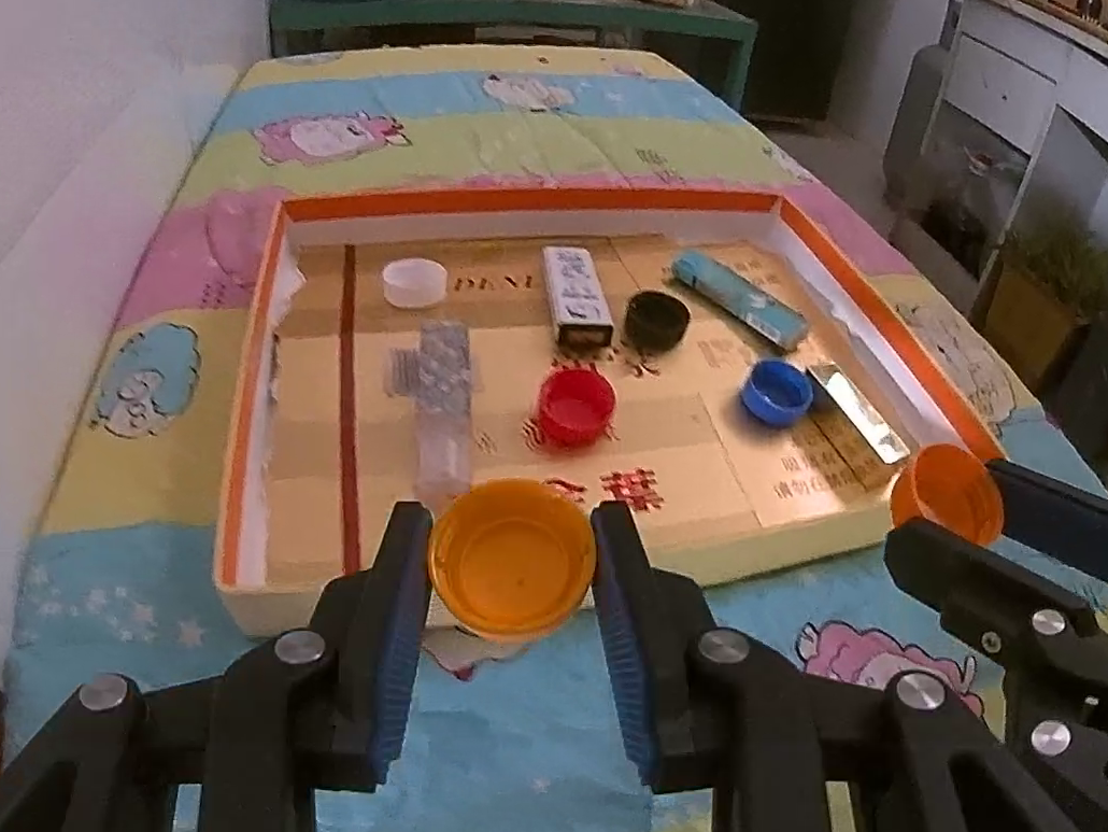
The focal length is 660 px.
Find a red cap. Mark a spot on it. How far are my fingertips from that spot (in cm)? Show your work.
Where the fingertips would meet: pixel (512, 521), depth ≈ 13.1 cm
Red cap: pixel (577, 408), depth ≈ 26.3 cm
Ahead = object depth − fingertip depth = 26.3 − 13.1 = 13.2 cm
Right of the fingertips ≈ 2.5 cm
Down from the fingertips ≈ -1.1 cm
Straight-line distance = √(ahead² + right² + down²) = √(13.2² + 2.5² + (-1.1)²) = 13.5 cm
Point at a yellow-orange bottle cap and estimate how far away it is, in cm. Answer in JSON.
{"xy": [512, 556], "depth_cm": 12.1}
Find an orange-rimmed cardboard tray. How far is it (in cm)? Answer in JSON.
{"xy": [249, 395], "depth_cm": 23.1}
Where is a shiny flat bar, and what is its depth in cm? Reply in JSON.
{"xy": [856, 417], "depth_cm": 25.3}
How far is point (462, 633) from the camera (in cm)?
19.2
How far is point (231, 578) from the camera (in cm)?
17.1
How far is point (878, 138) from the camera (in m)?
2.023
